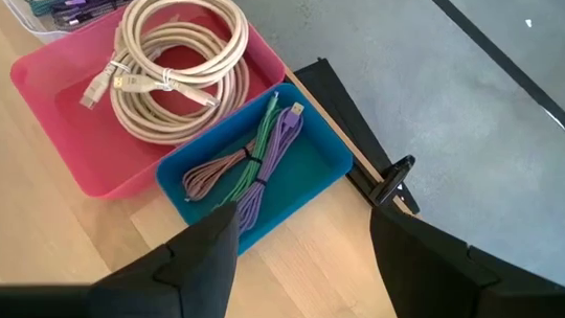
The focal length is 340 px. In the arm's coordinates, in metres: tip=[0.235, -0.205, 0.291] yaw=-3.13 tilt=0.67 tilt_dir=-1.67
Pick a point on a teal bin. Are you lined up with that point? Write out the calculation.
Teal bin: at (256, 171)
Spot straight below the gripper: (263, 253)
Gap right in the picture ≈ -0.010 m
Gap up in the picture ≈ 0.094 m
Picture right, in the arm's axes = (cos(yaw), sin(yaw)) = (cos(-3.13), sin(-3.13)) = (-1.000, -0.012)
Picture up, in the arm's axes = (-sin(yaw), cos(yaw)) = (0.012, -1.000)
Move = gap right × picture right + gap up × picture up = -0.010 × (-1.000, -0.012) + 0.094 × (0.012, -1.000) = (0.011, -0.094) m
Target = tip + move = (0.235, -0.205) + (0.011, -0.094) = (0.246, -0.299) m
Distance to move = √(0.011² + (-0.094)²) = 0.095 m
Lined up (within 0.02 m)? 0.095 ≥ 0.02, so no
